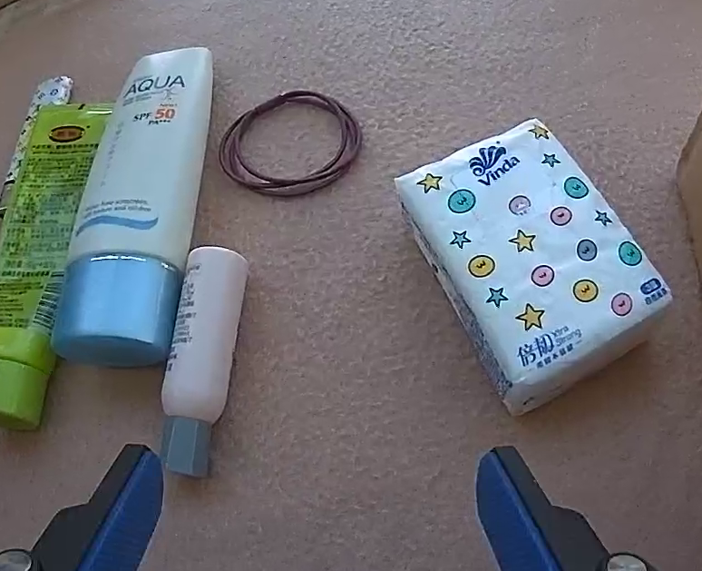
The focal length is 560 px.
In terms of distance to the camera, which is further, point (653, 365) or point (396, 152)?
point (396, 152)

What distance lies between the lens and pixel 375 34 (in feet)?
0.763

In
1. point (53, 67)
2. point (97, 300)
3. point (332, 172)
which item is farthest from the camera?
point (53, 67)

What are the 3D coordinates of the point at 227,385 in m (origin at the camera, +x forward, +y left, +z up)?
(0.164, 0.037, -0.030)

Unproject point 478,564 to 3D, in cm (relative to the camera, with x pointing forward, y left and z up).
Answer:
(14.1, -3.7, -7.7)

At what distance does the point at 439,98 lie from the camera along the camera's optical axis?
21.1cm

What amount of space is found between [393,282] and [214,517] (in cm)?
9.3

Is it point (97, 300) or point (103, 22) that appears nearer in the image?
point (97, 300)

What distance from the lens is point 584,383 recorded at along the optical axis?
0.157 metres

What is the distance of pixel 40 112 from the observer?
233 mm

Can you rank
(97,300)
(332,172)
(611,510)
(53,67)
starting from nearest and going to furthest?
(611,510) < (97,300) < (332,172) < (53,67)

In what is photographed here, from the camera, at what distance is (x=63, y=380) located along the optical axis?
185 mm

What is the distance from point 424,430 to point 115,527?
9.8cm

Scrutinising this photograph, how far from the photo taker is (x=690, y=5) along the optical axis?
21.8 centimetres

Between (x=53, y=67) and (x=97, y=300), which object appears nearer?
(x=97, y=300)

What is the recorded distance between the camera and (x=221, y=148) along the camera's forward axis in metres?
0.214

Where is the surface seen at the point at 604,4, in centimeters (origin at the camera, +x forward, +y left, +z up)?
(22.3, -12.2, 13.4)

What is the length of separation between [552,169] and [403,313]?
6.5cm

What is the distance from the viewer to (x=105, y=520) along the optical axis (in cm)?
8.1

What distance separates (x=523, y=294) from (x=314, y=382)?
6.9cm

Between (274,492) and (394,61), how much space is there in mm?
174

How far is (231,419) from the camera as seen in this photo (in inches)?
6.70

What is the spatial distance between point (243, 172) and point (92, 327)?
0.085 metres
